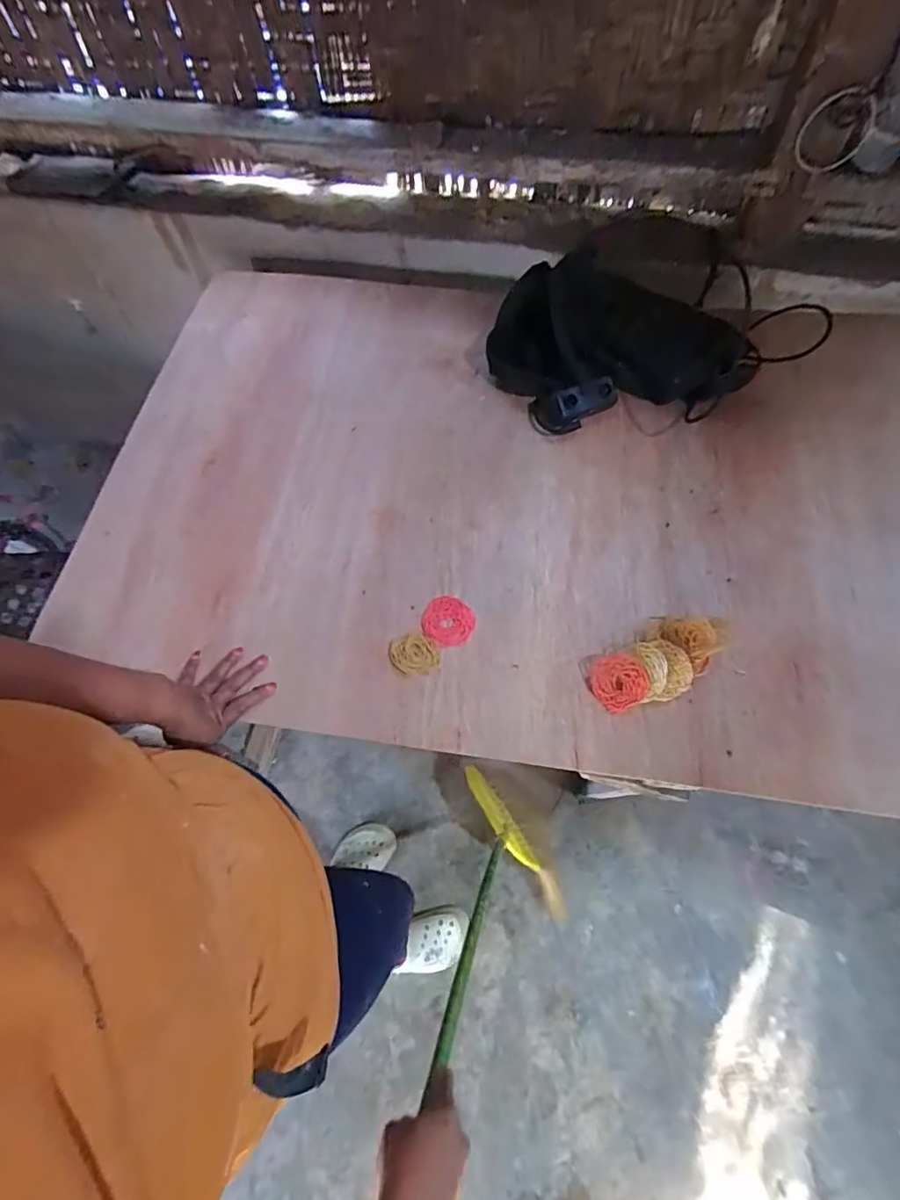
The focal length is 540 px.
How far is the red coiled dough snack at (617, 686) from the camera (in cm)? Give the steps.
Edge pixels: (585, 681), (649, 681)
Physical size ≈ 7.6 cm
Apparent size = 649 - 585 = 64 px
Depth = focal length * physical size / apparent size = 540 * 7.6 / 64 = 64.1 cm
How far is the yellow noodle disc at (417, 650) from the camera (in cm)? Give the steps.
Edge pixels: (387, 653), (440, 653)
Physical size ≈ 6.6 cm
Apparent size = 440 - 387 = 53 px
Depth = focal length * physical size / apparent size = 540 * 6.6 / 53 = 67.2 cm
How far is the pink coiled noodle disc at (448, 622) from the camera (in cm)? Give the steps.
Edge pixels: (420, 622), (476, 622)
Physical size ≈ 7.1 cm
Apparent size = 476 - 420 = 56 px
Depth = focal length * physical size / apparent size = 540 * 7.1 / 56 = 68.5 cm
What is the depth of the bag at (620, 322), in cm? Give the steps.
Edge pixels: (485, 347), (757, 364)
Physical size ≈ 41.1 cm
Apparent size = sqrt((757 - 485)^2 + (364 - 347)^2) = 273 px
Depth = focal length * physical size / apparent size = 540 * 41.1 / 273 = 81.3 cm
